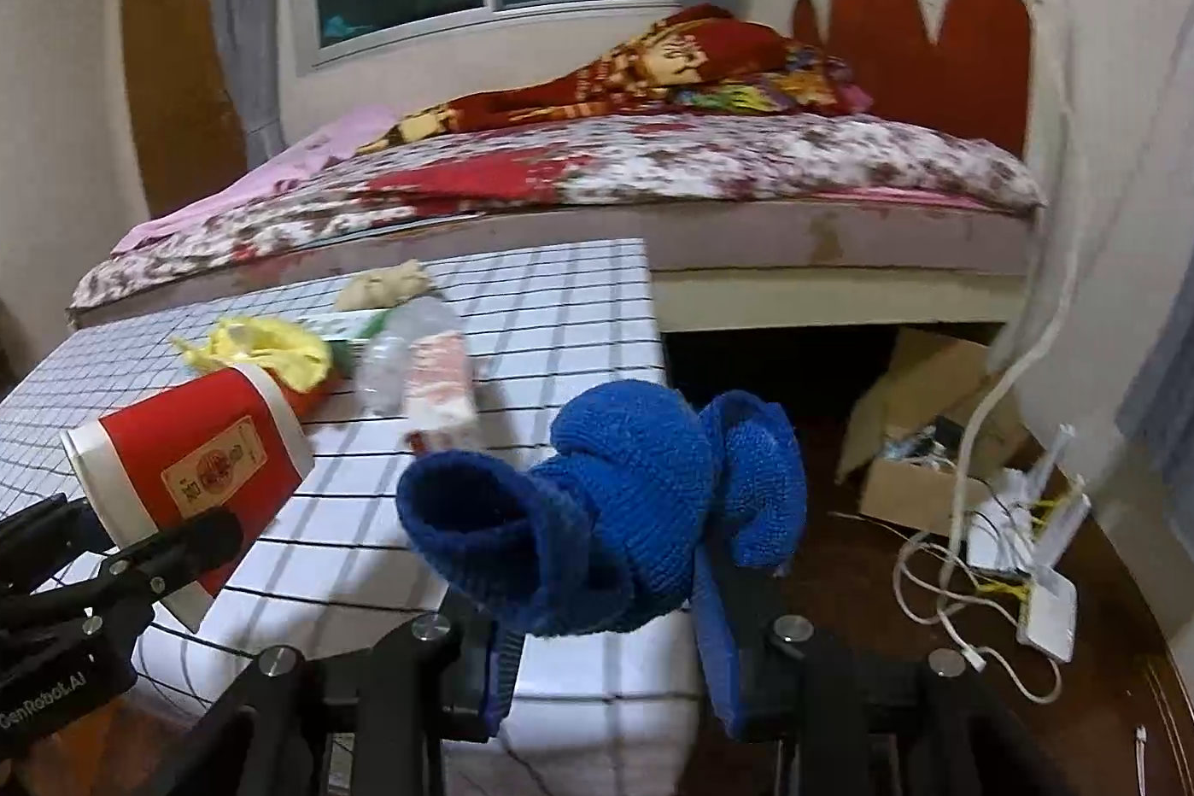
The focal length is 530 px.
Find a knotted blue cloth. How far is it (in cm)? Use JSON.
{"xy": [611, 511], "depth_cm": 10.2}
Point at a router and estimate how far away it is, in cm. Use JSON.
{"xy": [1038, 570], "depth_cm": 54.7}
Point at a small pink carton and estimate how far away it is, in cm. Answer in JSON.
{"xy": [441, 391], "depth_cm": 26.9}
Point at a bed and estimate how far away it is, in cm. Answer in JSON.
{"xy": [688, 178], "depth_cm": 63.4}
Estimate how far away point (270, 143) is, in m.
1.712
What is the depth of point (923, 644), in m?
0.557
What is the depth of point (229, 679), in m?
0.178
